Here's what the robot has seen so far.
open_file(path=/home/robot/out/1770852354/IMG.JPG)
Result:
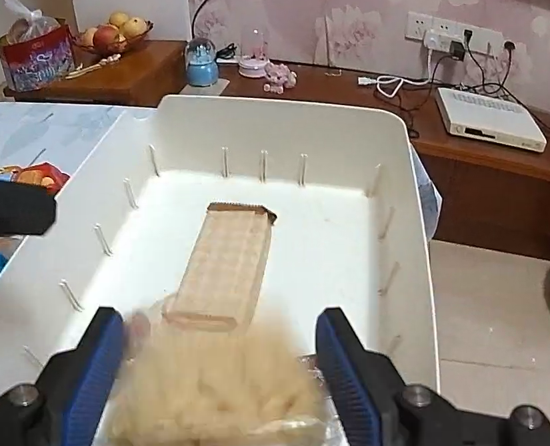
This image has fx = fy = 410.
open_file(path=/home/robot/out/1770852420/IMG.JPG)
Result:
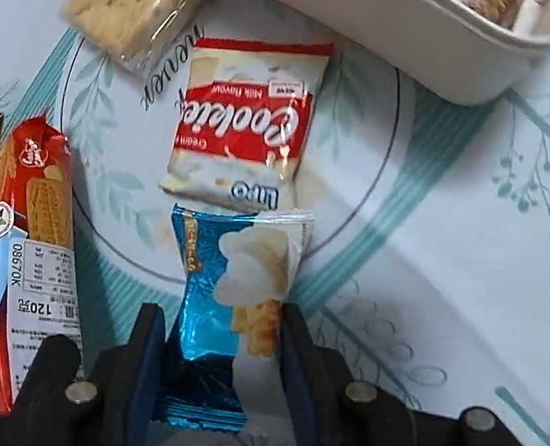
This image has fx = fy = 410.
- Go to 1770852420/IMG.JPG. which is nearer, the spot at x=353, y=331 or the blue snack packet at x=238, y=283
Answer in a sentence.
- I'd say the blue snack packet at x=238, y=283.
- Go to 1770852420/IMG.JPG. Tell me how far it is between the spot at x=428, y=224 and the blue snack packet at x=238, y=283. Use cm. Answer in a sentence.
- They're about 7.9 centimetres apart.
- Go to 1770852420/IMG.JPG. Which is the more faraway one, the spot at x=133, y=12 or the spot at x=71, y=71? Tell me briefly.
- The spot at x=71, y=71, by depth.
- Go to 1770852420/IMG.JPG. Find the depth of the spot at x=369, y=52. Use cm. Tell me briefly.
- 15.8 centimetres or so.
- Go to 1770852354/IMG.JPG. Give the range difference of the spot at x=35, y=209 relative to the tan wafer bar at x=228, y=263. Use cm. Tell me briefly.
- About -17.7 centimetres.
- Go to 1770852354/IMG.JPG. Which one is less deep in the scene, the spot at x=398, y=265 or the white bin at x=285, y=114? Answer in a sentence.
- The spot at x=398, y=265 is the nearer one.
